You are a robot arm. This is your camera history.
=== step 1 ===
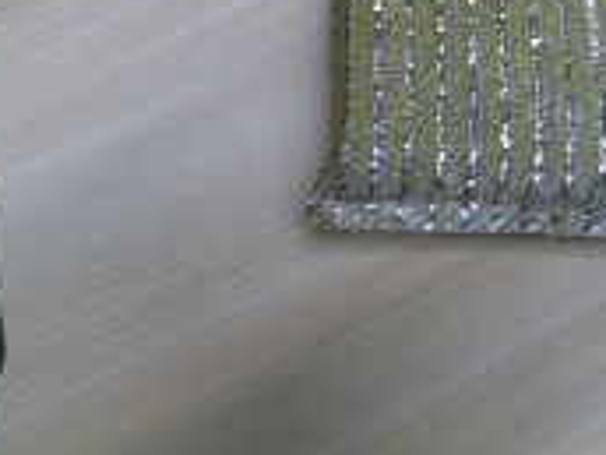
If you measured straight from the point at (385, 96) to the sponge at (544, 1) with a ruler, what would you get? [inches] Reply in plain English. Straight-line distance, the point at (385, 96) to the sponge at (544, 1): 1.8 in.
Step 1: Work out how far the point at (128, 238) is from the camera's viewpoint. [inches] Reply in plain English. From where the picture was taken, the point at (128, 238) is about 6.2 in away.
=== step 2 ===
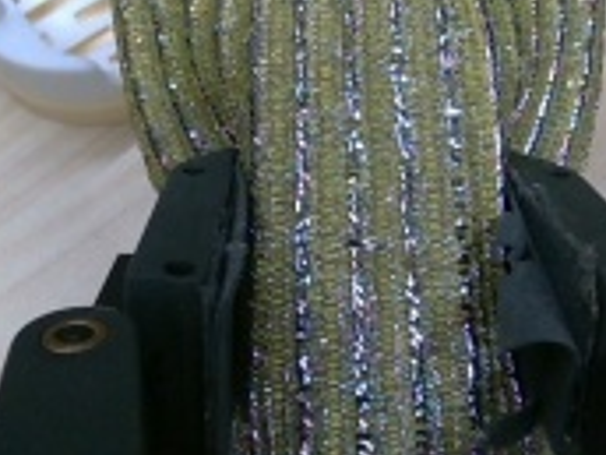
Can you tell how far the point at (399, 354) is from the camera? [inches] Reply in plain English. From the lens, the point at (399, 354) is about 3.5 in away.
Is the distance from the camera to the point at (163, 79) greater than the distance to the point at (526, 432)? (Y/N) Y
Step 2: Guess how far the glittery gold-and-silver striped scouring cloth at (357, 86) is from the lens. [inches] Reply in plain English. Along the camera's viewing axis, the glittery gold-and-silver striped scouring cloth at (357, 86) is 3.8 in out.
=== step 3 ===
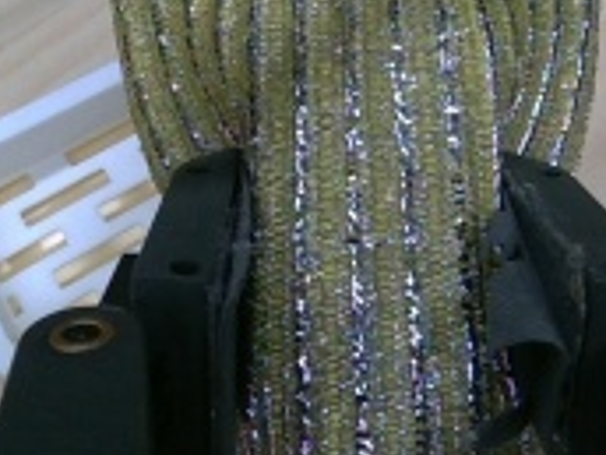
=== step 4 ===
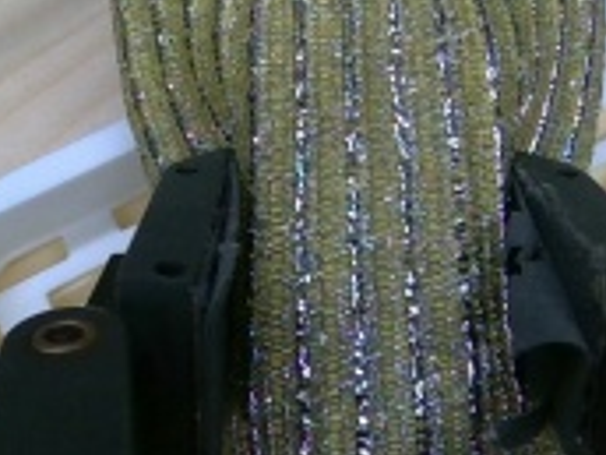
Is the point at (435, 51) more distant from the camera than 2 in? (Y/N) Y
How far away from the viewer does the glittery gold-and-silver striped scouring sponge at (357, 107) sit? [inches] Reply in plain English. The glittery gold-and-silver striped scouring sponge at (357, 107) has a depth from the camera of 3.6 in.
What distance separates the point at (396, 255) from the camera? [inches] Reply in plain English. In camera coordinates, the point at (396, 255) has a depth of 3.5 in.
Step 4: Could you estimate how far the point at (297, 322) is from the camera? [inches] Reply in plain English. The camera is separated from the point at (297, 322) by 3.4 in.
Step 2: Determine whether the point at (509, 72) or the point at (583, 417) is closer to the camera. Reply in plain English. Depth-wise, of the point at (509, 72) and the point at (583, 417), the nearer is the point at (583, 417).
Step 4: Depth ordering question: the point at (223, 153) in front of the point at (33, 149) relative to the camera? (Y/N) Y
